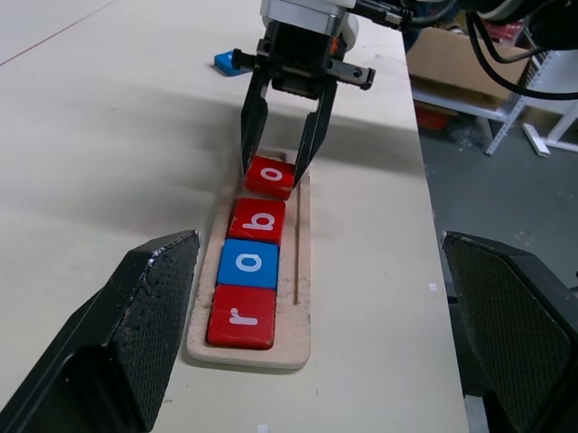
In the real scene, the wooden tray @ x=299, y=299 and the small blue block @ x=223, y=63 are separated by 271 mm, point to point.
The camera sees the small blue block @ x=223, y=63 at a depth of 361 mm.
Checking the wooden tray @ x=299, y=299 against pixel x=210, y=105, the farther from the camera turns out to be pixel x=210, y=105.
The segment joining pixel x=294, y=28 and pixel x=161, y=308 has a length of 200 mm.
